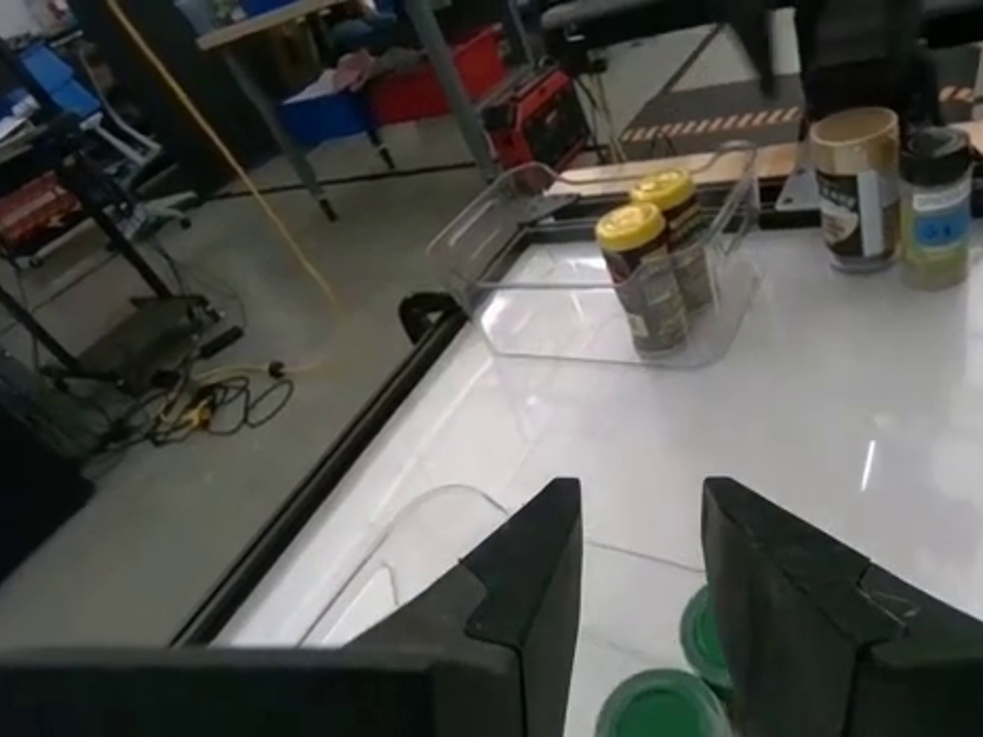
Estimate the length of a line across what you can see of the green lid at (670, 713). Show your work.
Real size ≈ 4.1 cm
Edges: (600, 713), (723, 713)
Size in the image = 723 - 600 = 123 px
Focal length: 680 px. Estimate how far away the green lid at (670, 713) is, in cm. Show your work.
Distance = focal length × real size / size in the image = 680 × 4.1 / 123 = 22.7 cm
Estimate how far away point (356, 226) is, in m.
3.57
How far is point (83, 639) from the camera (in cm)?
177.8
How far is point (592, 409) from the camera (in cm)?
52.4
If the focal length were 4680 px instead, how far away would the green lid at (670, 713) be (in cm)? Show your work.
Distance = focal length × real size / size in the image = 4680 × 4.1 / 123 = 156.0 cm
